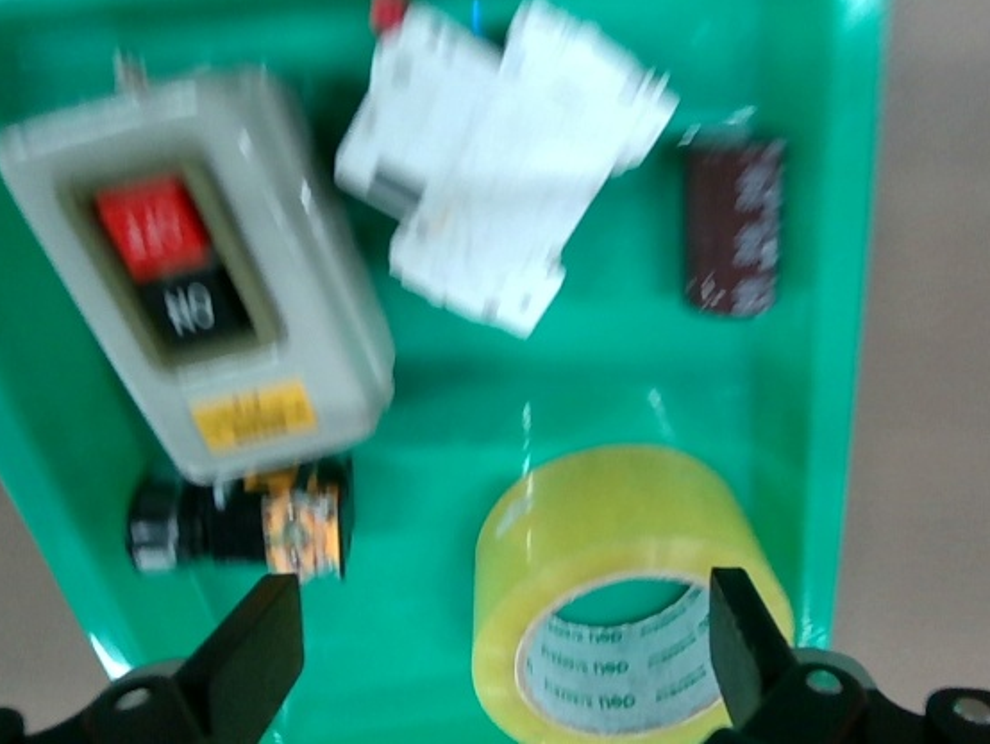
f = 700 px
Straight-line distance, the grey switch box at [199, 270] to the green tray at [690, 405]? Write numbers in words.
one hundred sixty-five millimetres

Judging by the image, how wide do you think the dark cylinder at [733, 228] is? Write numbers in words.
twenty-seven millimetres

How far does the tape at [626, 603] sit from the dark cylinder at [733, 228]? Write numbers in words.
one hundred seventy-five millimetres

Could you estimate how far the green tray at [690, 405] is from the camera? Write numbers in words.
two hundred fifty millimetres

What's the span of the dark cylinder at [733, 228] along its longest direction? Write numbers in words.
fifty-one millimetres

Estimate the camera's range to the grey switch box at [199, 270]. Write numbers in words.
one hundred sixty-two millimetres

